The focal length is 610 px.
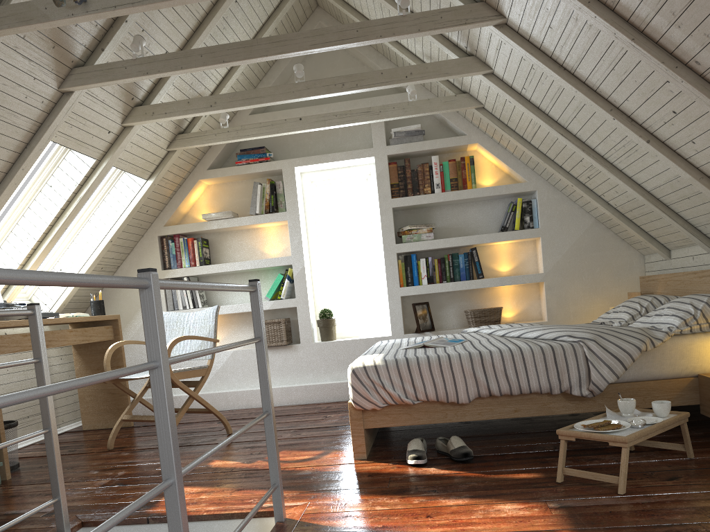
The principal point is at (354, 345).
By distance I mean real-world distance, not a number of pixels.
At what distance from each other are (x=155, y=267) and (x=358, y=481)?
3.01 metres

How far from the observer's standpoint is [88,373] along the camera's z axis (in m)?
4.37

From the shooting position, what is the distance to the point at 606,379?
2494 millimetres

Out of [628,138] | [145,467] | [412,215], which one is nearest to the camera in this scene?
[628,138]

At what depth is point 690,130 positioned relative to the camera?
2.41 metres

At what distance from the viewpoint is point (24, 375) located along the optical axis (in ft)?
13.4

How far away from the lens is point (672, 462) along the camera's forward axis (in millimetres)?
2296

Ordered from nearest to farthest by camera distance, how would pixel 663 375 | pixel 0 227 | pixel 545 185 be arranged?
pixel 663 375 < pixel 0 227 < pixel 545 185

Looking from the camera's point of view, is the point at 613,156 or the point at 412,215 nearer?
the point at 613,156

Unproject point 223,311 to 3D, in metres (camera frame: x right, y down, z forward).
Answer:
(-1.01, -0.26, 4.70)

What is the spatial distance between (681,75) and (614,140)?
916 millimetres

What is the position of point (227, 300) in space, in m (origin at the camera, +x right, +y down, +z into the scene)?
(-1.03, -0.36, 4.90)

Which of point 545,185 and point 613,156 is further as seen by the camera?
point 545,185

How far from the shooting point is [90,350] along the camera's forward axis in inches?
171

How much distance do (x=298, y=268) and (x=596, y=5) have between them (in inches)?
113

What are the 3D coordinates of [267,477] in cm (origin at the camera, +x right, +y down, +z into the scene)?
(-38, 57, 264)

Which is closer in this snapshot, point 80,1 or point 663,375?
point 80,1

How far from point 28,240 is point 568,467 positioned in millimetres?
3267

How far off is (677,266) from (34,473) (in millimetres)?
3852

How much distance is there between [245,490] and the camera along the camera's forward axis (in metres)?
2.49

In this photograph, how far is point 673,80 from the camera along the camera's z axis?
2115 mm

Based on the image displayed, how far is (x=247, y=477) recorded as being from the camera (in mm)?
2680

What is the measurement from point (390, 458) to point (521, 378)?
68cm
